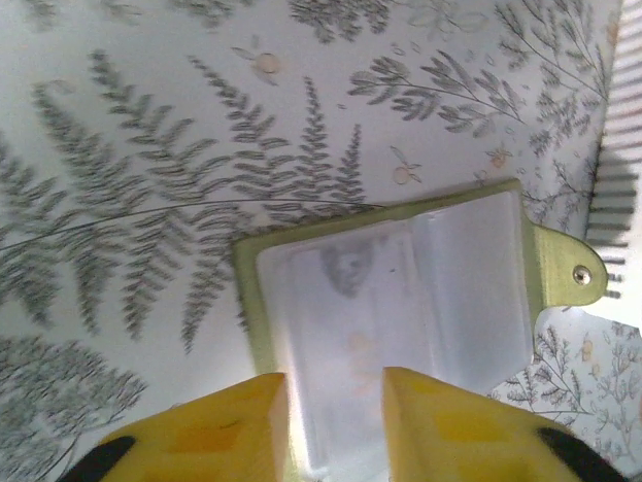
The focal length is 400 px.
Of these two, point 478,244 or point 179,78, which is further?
point 478,244

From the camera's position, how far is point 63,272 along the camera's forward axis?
125 mm

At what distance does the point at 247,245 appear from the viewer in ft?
0.487

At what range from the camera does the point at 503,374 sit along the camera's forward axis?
19.8 centimetres

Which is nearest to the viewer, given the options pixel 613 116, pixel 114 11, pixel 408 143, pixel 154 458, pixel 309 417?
pixel 154 458

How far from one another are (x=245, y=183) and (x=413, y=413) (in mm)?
104

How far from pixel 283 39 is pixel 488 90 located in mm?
111

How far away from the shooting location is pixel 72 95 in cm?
12.3

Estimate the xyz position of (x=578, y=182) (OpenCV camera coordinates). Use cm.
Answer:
(15.7, -3.5, 24.0)

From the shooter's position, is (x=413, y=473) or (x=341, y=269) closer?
(x=413, y=473)

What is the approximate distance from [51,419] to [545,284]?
0.235 m

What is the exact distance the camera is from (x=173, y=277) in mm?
140

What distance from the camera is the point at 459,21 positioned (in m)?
0.189

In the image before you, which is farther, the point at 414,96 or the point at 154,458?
the point at 414,96

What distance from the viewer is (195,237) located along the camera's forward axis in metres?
0.142

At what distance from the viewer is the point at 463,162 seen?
196 mm

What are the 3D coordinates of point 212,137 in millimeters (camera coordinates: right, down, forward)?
(-38, -37, 143)

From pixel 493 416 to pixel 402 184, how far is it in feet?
0.413

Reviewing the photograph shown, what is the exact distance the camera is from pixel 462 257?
0.184 meters

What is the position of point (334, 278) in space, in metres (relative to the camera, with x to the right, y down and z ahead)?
(0.005, 0.015, 0.155)

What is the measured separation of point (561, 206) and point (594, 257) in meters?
0.048

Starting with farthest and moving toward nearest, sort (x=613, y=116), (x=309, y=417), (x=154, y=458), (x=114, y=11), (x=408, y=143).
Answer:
(x=613, y=116)
(x=408, y=143)
(x=309, y=417)
(x=114, y=11)
(x=154, y=458)

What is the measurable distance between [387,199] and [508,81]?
0.099 m
